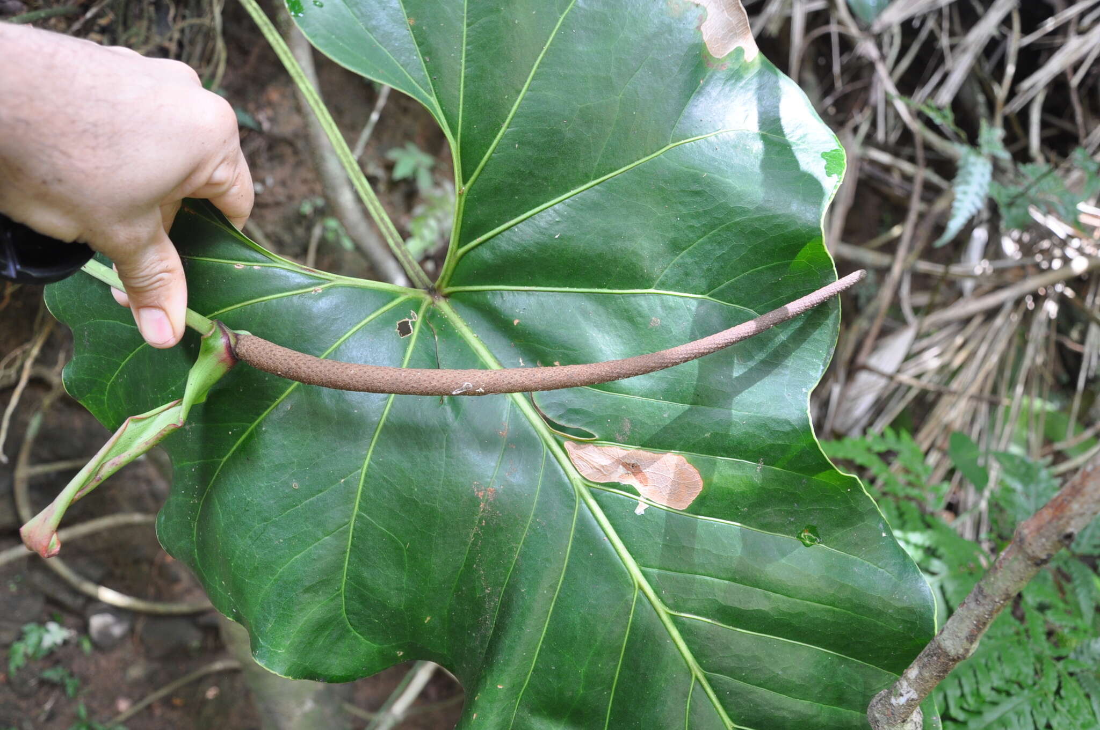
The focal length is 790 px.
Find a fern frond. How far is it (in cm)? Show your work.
Position in the image: (967, 191)
Edge pixels: (938, 246), (981, 154)
Apparent span = √((981 − 938)² + (246 − 154)²) = 102 px
Actual span ≈ 7.7 cm
Distance from the camera = focal length × actual span ÷ apparent span = 790 × 7.7 ÷ 102 = 59.6 cm
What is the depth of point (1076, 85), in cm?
73.2
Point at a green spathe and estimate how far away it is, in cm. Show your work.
Position in the image: (134, 439)
Edge pixels: (27, 544), (231, 342)
Apparent span = √((231 − 27)² + (544 − 342)²) = 287 px
Actual span ≈ 11.9 cm
Distance from the camera = focal length × actual span ÷ apparent span = 790 × 11.9 ÷ 287 = 32.8 cm
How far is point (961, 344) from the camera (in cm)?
72.6
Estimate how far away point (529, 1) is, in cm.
35.4
